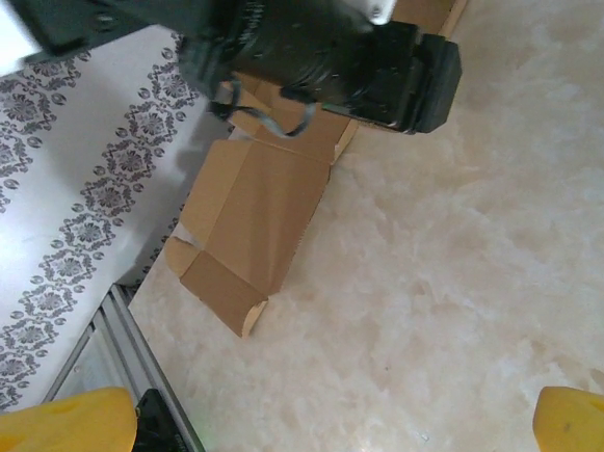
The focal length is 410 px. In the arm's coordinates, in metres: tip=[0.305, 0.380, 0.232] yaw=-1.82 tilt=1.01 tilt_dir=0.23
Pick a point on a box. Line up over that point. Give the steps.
Box: pixel (254, 213)
Where the gripper would land: (538, 418)
Error right in the image ~ -0.259 m
Error up in the image ~ 0.223 m
Image right, in the arm's axes = (cos(yaw), sin(yaw)) = (cos(-1.82), sin(-1.82)) = (-0.247, -0.969)
Image up, in the arm's axes = (-sin(yaw), cos(yaw)) = (0.969, -0.247)
Move = error right * image right + error up * image up = -0.259 * (-0.247, -0.969) + 0.223 * (0.969, -0.247) = (0.280, 0.196) m
Target = tip + move = (0.305, 0.380) + (0.280, 0.196) = (0.585, 0.576) m
Length of the move = sqrt(0.280**2 + 0.196**2) = 0.342 m
Lined up already (within 0.02 m)? 0.342 >= 0.02, so no
